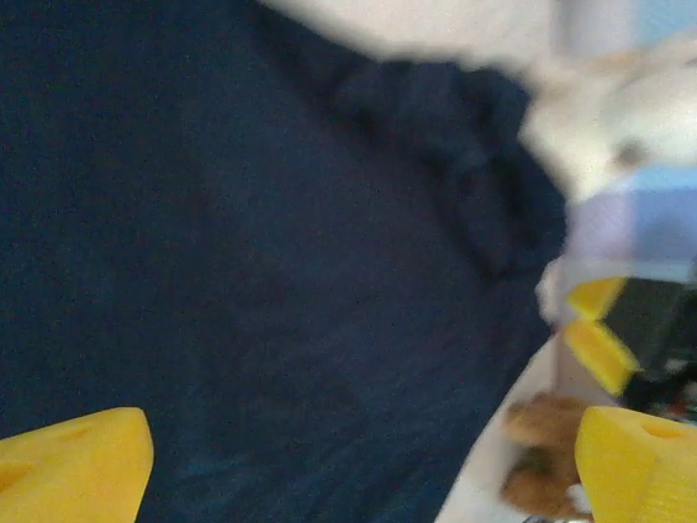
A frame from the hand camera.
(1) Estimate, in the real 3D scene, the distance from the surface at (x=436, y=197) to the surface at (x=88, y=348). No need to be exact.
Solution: It comes to 30 centimeters.
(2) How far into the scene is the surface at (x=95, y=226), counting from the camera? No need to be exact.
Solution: Depth: 25 centimeters.
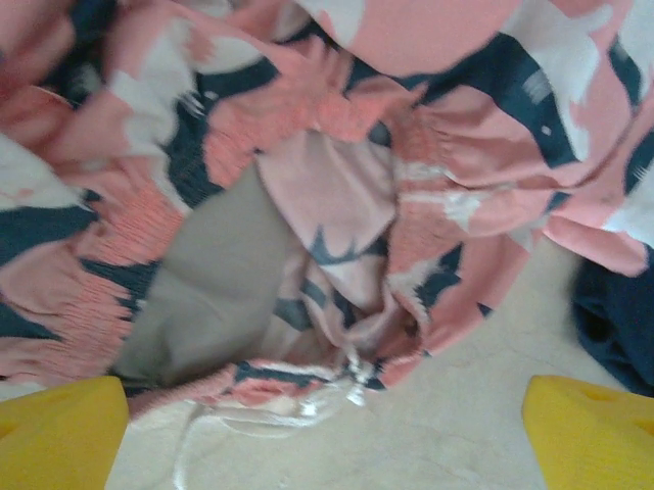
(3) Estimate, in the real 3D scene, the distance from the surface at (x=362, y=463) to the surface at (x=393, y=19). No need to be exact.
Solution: It comes to 27 centimeters.
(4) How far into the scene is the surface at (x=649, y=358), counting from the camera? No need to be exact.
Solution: Depth: 35 centimeters.
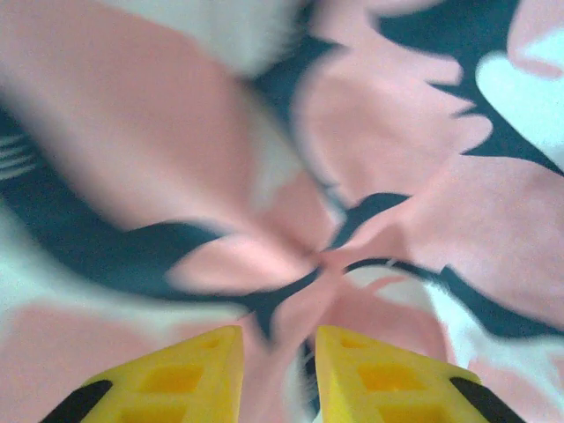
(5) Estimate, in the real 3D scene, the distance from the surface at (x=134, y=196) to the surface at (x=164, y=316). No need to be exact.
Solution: It comes to 6 centimeters.
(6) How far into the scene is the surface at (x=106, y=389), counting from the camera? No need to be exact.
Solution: Depth: 6 centimeters.
